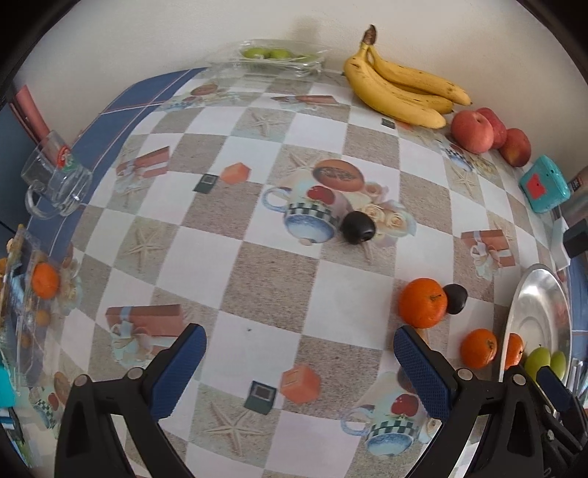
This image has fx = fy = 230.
Q: depth from camera for the spot at (350,252)
[centimetres] Number only.
A: 18.5
Q: Determine the distance from the spot at (187,261) to the spot at (271,318). [centimetres] Number only.
A: 8.8
Q: Does the camera see the spot at (271,318) from a shorter distance than the spot at (427,365)? Return a boolean.
A: false
Q: In this image, is the spot at (409,241) over 40 centimeters away from the camera? Return a boolean.
A: false
